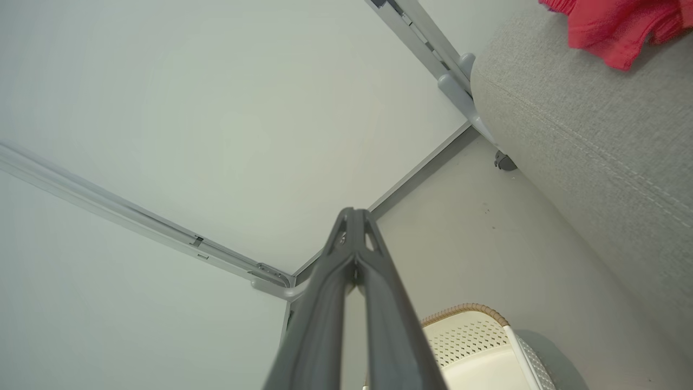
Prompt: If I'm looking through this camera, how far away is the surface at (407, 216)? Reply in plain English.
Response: The camera is separated from the surface at (407, 216) by 88.6 cm.

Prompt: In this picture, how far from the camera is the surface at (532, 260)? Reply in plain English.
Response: From the lens, the surface at (532, 260) is about 51.3 cm away.

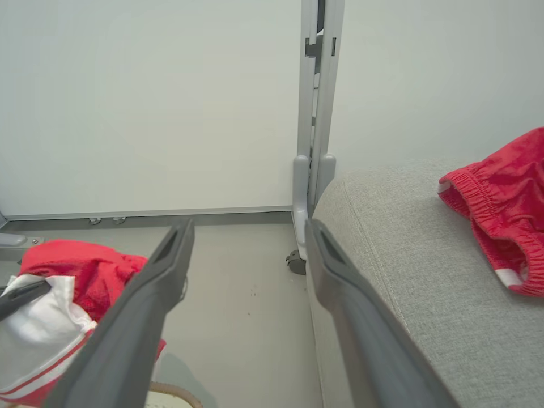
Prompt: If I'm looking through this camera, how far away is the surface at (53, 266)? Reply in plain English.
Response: The camera is separated from the surface at (53, 266) by 20.8 cm.

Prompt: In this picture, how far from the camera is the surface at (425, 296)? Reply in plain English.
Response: From the lens, the surface at (425, 296) is about 25.7 cm away.

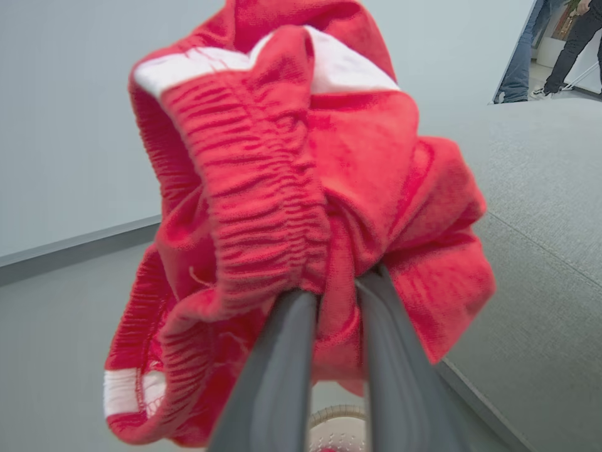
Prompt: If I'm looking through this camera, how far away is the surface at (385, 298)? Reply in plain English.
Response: The camera is separated from the surface at (385, 298) by 7.4 cm.

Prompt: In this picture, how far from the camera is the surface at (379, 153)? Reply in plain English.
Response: From the lens, the surface at (379, 153) is about 8.1 cm away.

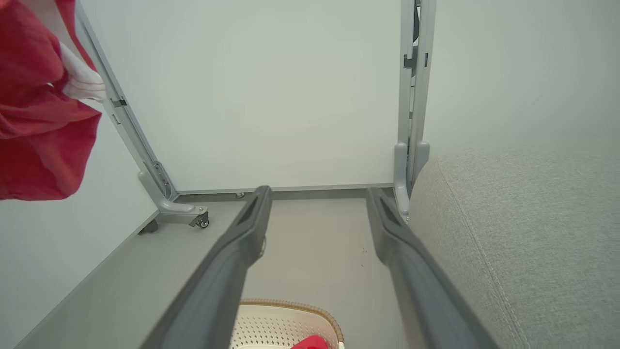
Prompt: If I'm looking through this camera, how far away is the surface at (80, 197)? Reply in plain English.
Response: The camera is separated from the surface at (80, 197) by 68.3 cm.

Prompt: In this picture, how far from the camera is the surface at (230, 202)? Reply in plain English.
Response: From the lens, the surface at (230, 202) is about 106.7 cm away.

